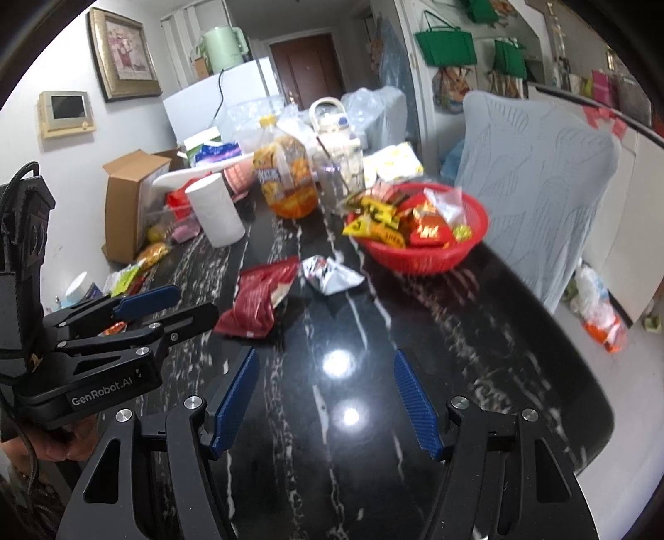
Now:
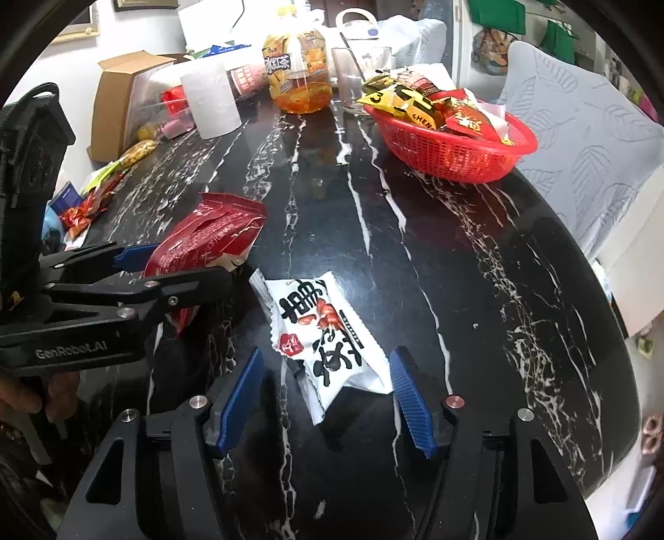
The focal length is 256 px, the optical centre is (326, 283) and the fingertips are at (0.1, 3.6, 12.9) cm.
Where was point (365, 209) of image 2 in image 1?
[360, 315]
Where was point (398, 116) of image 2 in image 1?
[374, 239]
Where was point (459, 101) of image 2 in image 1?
[420, 211]
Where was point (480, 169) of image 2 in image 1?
[441, 265]
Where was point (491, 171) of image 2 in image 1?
[450, 264]
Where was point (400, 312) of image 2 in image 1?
[391, 388]
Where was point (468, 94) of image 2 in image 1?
[427, 195]
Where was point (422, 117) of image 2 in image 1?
[393, 235]
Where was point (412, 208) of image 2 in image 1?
[394, 307]
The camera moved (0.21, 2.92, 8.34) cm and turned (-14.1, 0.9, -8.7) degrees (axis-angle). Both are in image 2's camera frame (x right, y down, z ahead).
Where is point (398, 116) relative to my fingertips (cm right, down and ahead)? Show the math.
Match in image 1: (374, 239)
Lens distortion: too large to triangulate
Estimated depth ≈ 16.8 cm
Right of the camera ≈ 5.7 cm
Down from the camera ≈ -13.4 cm
From the fingertips = (right, down, depth) − fingertips = (5.7, -13.4, 16.8) − (0.1, 3.6, 12.9) = (5.6, -17.0, 3.9) cm
Would the fingertips close on that exact spot? no
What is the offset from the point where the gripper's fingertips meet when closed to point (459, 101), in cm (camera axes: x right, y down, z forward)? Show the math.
Match in image 1: (420, 211)
Lens distortion: too large to triangulate
Estimated depth ≈ 15.0 cm
Right of the camera ≈ 10.9 cm
Down from the camera ≈ -15.0 cm
From the fingertips = (right, down, depth) − fingertips = (10.9, -15.0, 15.0) − (0.1, 3.6, 12.9) = (10.8, -18.6, 2.1) cm
Would the fingertips close on that exact spot? no
